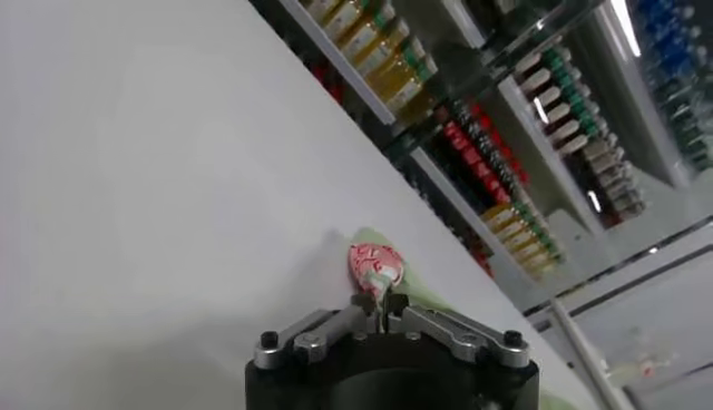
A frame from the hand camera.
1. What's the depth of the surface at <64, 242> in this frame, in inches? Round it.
5 in.
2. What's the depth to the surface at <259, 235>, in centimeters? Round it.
22 cm.
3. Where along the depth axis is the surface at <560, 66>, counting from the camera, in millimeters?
1196 mm.
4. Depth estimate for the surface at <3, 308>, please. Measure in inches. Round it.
4 in.
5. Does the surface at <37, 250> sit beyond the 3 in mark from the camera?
Yes.
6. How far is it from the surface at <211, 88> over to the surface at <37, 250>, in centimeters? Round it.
17 cm.
